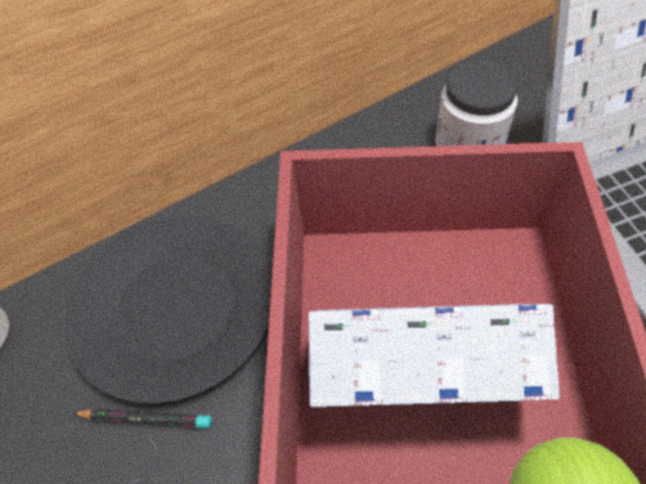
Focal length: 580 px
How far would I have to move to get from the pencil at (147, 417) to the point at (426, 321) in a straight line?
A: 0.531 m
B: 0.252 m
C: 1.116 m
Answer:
B
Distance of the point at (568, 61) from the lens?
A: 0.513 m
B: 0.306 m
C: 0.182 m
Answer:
A
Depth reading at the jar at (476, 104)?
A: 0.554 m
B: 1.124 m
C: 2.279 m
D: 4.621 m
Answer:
A
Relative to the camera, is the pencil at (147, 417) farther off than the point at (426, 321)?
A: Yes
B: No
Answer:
A
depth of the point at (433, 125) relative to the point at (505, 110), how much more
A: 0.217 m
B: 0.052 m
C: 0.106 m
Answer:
C
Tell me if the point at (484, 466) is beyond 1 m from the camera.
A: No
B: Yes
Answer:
A
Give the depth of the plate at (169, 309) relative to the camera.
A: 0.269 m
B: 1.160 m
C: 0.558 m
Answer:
C
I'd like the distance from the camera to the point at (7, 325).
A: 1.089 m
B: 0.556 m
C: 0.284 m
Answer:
B
